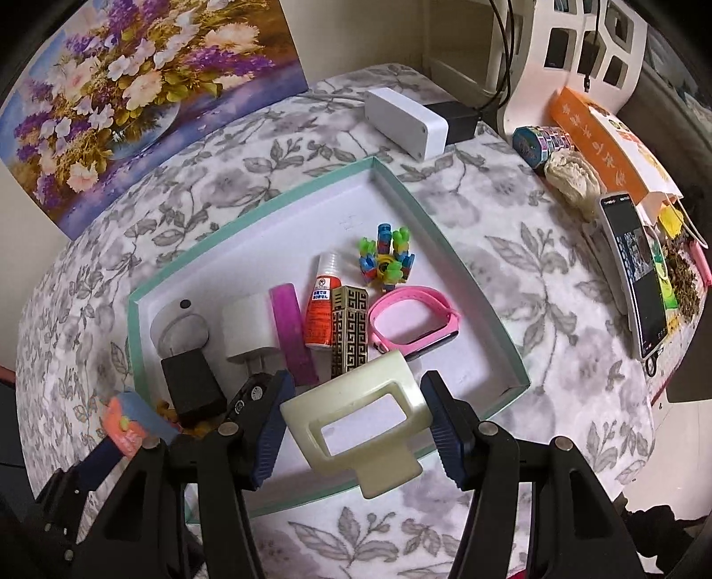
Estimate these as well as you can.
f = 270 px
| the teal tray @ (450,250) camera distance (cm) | 19 |
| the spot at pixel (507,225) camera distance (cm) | 22 |
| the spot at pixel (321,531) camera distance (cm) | 16 |
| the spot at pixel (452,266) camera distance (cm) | 19 |
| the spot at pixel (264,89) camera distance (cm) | 31 |
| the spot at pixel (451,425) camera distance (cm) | 8 |
